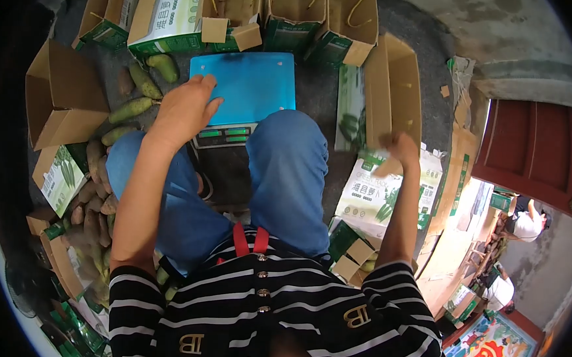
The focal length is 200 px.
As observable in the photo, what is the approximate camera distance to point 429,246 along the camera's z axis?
105.9 centimetres

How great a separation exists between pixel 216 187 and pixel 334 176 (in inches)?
17.92

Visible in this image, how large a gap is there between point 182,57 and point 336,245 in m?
0.927

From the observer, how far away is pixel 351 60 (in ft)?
1.587

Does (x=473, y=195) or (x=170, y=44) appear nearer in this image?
(x=170, y=44)

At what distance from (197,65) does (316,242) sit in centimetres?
59.5

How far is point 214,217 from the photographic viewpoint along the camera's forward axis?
414 millimetres

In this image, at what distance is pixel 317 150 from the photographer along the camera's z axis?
32.2cm

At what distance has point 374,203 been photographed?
85.2cm

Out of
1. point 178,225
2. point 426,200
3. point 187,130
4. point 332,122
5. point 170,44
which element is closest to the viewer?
point 187,130

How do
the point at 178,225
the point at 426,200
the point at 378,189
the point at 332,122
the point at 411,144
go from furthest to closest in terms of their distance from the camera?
1. the point at 426,200
2. the point at 378,189
3. the point at 332,122
4. the point at 411,144
5. the point at 178,225

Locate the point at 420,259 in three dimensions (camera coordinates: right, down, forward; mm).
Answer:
(921, 560, 1079)

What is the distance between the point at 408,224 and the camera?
35.6cm

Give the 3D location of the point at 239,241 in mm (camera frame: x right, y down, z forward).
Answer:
(-91, 123, 376)

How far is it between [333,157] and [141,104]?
2.432ft

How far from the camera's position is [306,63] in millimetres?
638

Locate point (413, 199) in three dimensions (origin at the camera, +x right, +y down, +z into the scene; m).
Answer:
(0.269, 0.046, 0.364)

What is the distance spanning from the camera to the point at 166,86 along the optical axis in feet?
1.893

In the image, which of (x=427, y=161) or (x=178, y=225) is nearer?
(x=178, y=225)

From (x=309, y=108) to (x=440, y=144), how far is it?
806 mm

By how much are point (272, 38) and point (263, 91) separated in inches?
6.75

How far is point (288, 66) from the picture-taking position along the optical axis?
0.559 m
